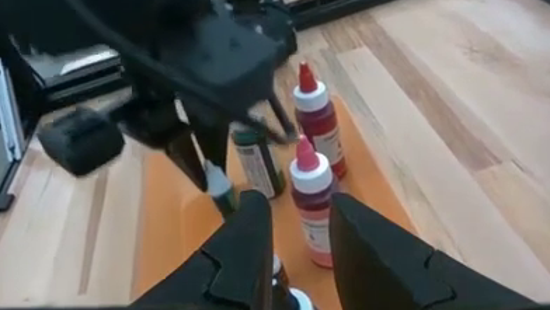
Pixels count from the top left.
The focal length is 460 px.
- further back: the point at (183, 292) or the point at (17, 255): point at (17, 255)
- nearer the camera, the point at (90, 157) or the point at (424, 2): point at (90, 157)
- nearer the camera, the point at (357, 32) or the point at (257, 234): point at (257, 234)
